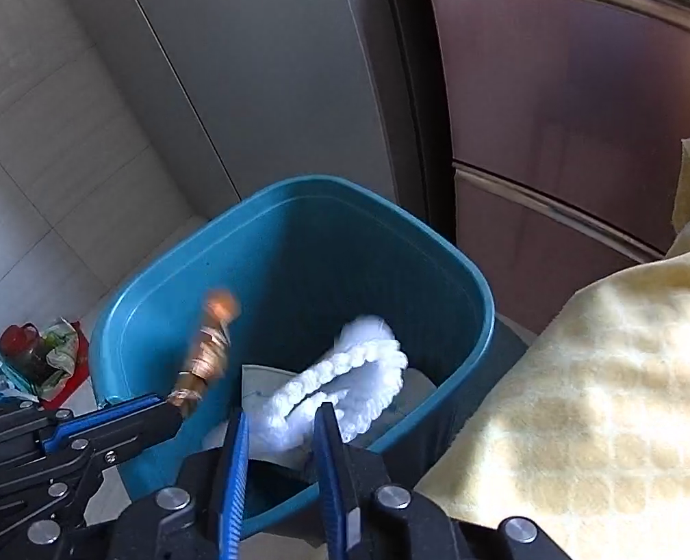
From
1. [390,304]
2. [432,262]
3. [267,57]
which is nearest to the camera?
[432,262]

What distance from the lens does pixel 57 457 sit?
112 millimetres

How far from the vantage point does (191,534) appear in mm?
63

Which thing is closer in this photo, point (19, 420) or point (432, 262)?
point (19, 420)

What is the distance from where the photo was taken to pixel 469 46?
44.8 centimetres

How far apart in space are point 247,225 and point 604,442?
24.2 cm

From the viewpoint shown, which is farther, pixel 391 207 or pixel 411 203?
pixel 411 203

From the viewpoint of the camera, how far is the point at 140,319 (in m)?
0.250

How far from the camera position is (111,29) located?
2.499ft

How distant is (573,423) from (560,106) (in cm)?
45.3

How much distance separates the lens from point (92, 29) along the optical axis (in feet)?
2.663

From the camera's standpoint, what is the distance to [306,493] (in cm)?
14.2

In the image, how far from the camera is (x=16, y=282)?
1.004 m

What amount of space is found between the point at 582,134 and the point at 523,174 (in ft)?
0.411

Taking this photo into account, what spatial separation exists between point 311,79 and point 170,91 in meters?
0.473

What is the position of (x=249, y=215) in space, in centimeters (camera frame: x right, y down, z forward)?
(-6.3, -4.4, 27.4)

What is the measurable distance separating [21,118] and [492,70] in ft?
3.734

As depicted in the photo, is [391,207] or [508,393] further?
[391,207]

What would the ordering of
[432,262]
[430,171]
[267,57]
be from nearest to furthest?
[432,262], [267,57], [430,171]

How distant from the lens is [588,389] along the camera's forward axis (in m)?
0.101

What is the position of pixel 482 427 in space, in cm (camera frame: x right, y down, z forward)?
(3.9, 3.9, 10.7)

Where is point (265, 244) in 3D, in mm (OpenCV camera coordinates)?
(-55, -25, 290)

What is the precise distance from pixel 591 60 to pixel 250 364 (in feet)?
1.530
